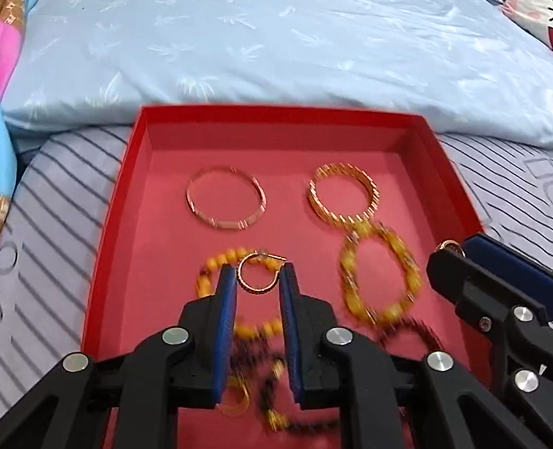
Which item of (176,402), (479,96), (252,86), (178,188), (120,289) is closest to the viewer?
(176,402)

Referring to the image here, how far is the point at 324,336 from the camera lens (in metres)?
0.083

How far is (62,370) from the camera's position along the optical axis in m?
0.063

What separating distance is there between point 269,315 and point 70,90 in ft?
0.878

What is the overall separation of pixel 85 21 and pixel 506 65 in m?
0.672

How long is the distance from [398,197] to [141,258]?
0.209 meters

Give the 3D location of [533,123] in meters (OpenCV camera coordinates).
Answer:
(0.354, -0.123, 0.333)

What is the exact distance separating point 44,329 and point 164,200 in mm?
133

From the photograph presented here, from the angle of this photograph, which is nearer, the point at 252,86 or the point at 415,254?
the point at 415,254

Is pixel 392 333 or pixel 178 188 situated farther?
pixel 178 188

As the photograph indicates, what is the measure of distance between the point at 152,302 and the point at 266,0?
438 mm

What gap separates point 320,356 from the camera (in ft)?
0.263

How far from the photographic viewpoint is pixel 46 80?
10.07 inches

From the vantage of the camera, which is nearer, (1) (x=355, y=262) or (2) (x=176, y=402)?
(2) (x=176, y=402)

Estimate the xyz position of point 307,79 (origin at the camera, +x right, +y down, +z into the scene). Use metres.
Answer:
(0.031, -0.137, 0.292)

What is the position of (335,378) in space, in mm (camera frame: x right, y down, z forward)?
(15, 38, 73)

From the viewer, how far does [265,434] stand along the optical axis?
0.162 meters

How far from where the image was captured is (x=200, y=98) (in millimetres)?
265

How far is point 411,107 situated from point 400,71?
0.205ft

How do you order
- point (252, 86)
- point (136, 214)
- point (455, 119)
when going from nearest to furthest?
point (136, 214) → point (252, 86) → point (455, 119)

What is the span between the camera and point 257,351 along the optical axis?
0.185m

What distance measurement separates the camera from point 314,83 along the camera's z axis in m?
0.288

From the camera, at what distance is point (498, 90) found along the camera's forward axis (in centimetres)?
35.9
